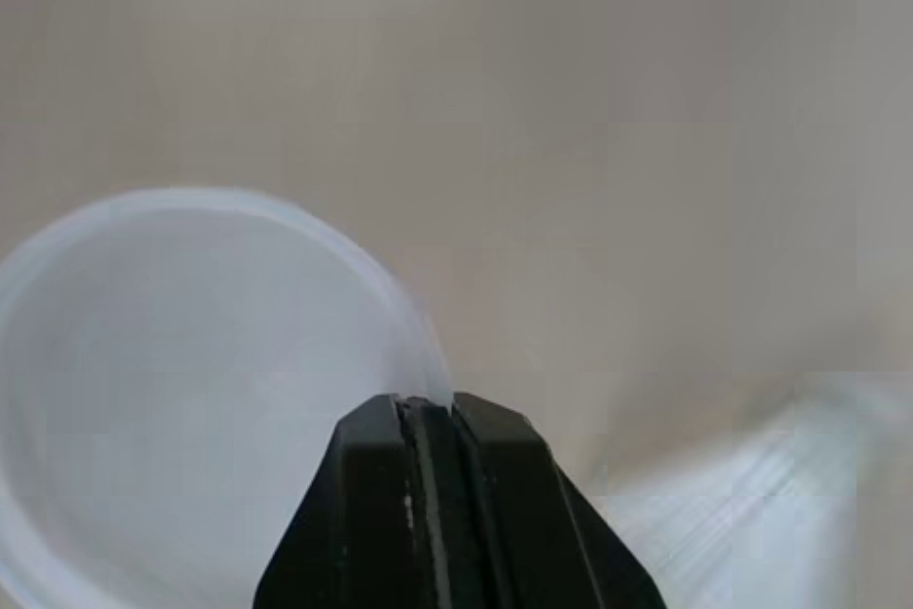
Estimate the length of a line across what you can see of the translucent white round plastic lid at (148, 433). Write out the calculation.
Physical span ≈ 6.5 cm
Edges: (22, 606), (309, 215)
Span in pixels = √((309 − 22)² + (606 − 215)²) = 485 px
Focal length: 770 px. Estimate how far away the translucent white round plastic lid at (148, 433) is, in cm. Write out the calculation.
Depth = focal length × physical span ÷ span in pixels = 770 × 6.5 ÷ 485 = 10.3 cm
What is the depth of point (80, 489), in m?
0.11
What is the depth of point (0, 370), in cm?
10.3
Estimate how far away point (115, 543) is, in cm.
10.9
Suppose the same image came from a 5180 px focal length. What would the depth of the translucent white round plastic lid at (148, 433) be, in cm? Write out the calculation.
Depth = focal length × physical span ÷ span in pixels = 5180 × 6.5 ÷ 485 = 69.4 cm
